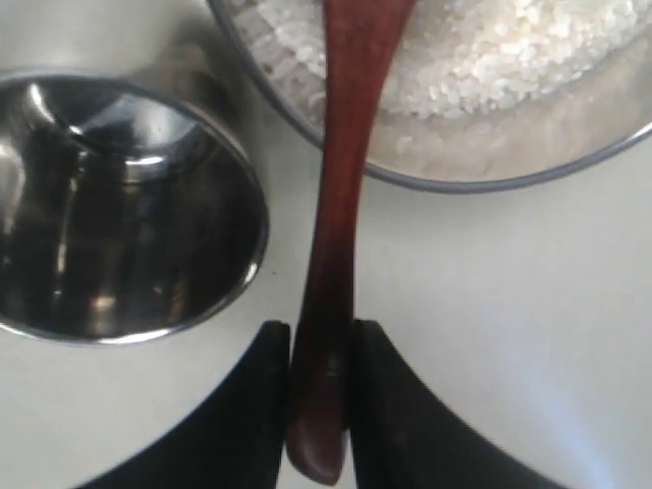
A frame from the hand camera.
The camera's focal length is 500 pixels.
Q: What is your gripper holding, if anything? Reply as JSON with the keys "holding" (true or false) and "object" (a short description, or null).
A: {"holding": true, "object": "reddish-brown spoon-like utensil"}
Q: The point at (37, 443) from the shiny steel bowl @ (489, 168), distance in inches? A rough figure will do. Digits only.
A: 10
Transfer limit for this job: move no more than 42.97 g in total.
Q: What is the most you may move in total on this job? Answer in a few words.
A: 42.97 g
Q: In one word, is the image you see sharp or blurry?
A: Blurry
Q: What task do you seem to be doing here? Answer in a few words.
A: Scooping or stirring white grains
